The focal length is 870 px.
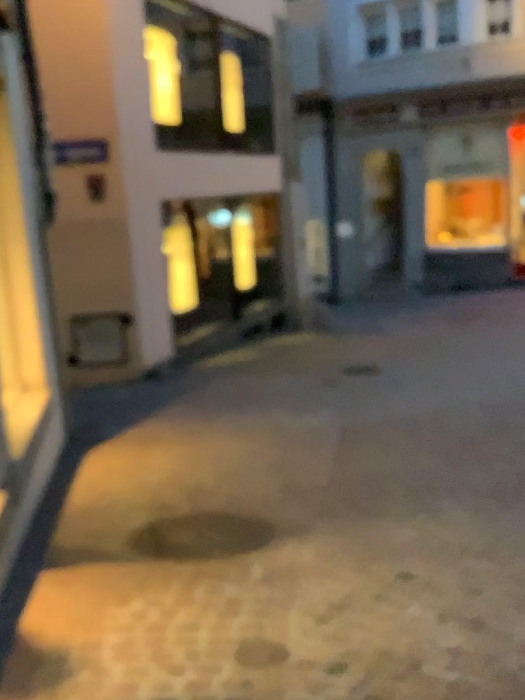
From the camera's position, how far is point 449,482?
15.1 ft

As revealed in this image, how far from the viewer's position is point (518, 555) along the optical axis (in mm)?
3430

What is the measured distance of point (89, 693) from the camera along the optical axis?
261cm

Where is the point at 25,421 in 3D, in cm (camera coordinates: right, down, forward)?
(-132, 40, 479)

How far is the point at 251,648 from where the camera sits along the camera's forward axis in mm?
2891

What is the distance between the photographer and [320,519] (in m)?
4.26

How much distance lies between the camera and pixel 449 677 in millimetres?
2523

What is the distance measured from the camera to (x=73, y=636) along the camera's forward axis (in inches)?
119

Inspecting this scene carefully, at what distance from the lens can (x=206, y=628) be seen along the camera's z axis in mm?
3078

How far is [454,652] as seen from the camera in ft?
8.77

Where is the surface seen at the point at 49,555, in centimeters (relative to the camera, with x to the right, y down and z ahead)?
(-97, 94, 392)
